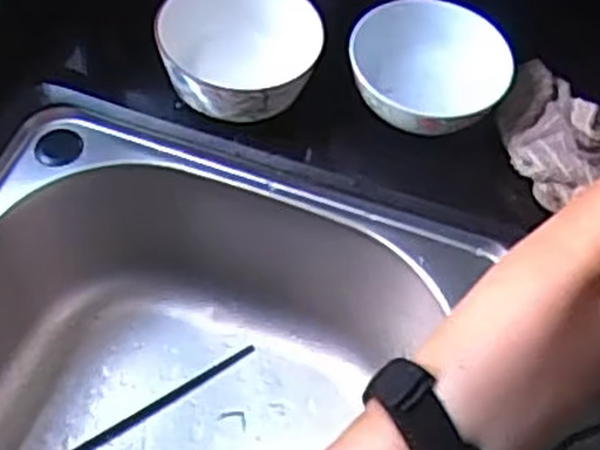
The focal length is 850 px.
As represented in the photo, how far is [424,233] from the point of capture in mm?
661

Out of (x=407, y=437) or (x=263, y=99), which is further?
(x=263, y=99)

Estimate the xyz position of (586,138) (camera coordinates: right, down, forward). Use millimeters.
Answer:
(215, -66, 645)

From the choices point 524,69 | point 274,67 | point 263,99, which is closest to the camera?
point 263,99

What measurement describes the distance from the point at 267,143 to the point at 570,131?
0.231 meters

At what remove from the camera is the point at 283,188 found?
67.7 centimetres

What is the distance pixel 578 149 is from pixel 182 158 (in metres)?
0.306

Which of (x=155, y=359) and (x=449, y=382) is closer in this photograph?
(x=449, y=382)

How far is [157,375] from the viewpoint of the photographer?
0.785 m

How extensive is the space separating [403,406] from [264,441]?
0.419 metres

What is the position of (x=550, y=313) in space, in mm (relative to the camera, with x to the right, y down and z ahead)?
(102, 35, 360)

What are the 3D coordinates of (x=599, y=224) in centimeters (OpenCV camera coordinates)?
(12.2, -0.1, 35.6)

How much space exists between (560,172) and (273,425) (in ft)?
1.072

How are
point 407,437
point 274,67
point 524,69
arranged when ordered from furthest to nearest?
point 274,67
point 524,69
point 407,437

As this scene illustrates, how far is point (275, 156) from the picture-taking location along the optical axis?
671mm

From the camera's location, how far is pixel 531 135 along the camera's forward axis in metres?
0.659

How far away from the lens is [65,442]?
74.2 centimetres

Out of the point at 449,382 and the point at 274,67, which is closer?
the point at 449,382

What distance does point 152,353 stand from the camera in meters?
0.791

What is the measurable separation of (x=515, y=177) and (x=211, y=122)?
0.239 metres

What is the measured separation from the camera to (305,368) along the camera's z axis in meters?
0.787

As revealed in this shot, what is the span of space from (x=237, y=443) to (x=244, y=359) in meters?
0.072

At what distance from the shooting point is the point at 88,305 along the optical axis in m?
0.779
